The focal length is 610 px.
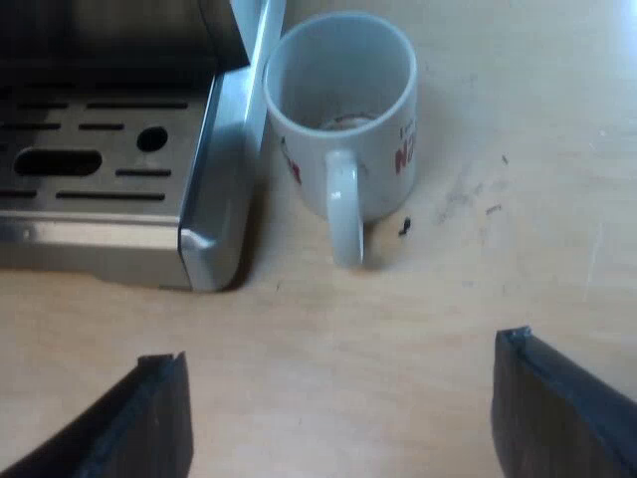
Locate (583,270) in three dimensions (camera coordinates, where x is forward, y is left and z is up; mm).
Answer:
(358, -150, -12)

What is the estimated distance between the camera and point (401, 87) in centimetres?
34.7

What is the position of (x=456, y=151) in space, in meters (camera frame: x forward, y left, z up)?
(0.404, -0.085, 0.065)

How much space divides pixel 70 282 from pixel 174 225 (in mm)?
105

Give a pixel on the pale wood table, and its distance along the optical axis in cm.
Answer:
[478,299], 35.8 cm

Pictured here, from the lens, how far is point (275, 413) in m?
0.343

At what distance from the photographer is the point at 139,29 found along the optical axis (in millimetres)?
366

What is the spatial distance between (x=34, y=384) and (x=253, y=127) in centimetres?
20.4

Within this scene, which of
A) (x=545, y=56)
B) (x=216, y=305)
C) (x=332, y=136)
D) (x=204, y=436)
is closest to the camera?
(x=332, y=136)

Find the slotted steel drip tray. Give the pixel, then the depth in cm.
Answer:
[100, 164], 37.1 cm

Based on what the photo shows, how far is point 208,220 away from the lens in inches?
13.47

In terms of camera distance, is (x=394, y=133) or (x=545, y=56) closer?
(x=394, y=133)

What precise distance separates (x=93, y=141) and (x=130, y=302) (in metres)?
0.101

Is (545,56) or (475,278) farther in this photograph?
(545,56)

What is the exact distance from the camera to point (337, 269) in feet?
1.238

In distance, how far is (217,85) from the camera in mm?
381

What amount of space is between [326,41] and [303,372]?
19.1 cm

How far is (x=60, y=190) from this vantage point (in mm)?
358

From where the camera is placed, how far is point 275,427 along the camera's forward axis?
13.37 inches
